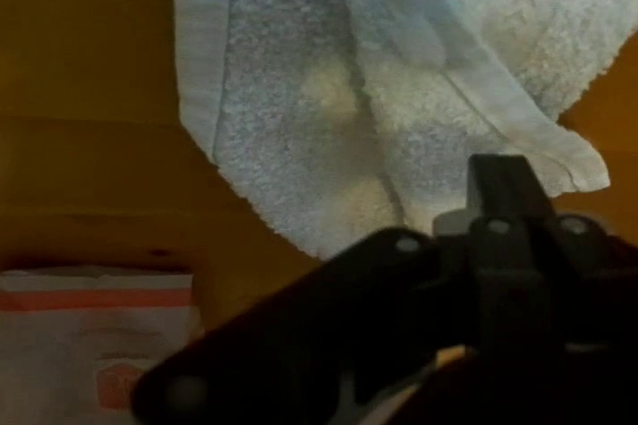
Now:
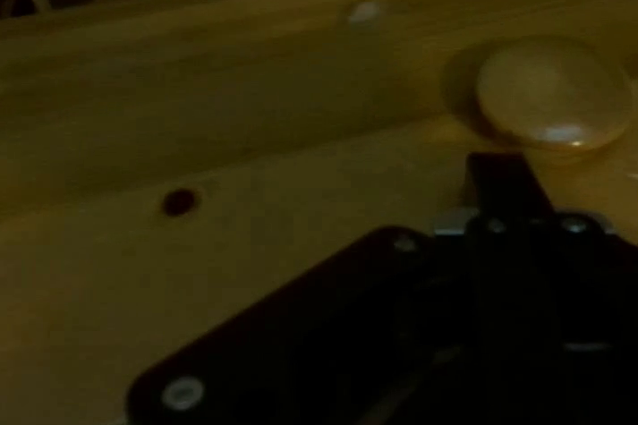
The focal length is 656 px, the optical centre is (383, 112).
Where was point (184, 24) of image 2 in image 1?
out of view
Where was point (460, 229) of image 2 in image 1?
on the gripper
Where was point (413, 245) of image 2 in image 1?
on the gripper
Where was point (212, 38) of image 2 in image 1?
out of view
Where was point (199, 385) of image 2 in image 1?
on the gripper
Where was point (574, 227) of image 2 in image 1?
on the gripper
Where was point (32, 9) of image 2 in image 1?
out of view
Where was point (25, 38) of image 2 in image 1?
out of view
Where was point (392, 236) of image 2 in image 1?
on the gripper
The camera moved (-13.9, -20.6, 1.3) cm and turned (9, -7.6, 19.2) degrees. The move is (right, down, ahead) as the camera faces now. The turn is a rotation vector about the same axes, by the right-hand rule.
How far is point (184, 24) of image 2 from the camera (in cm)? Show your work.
Match in image 1: out of view, so can't triangulate
Depth by eye ≈ 44.1 cm
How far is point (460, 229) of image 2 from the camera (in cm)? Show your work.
Match in image 1: it moves with the camera, so can't triangulate
Depth by eye ≈ 13.5 cm
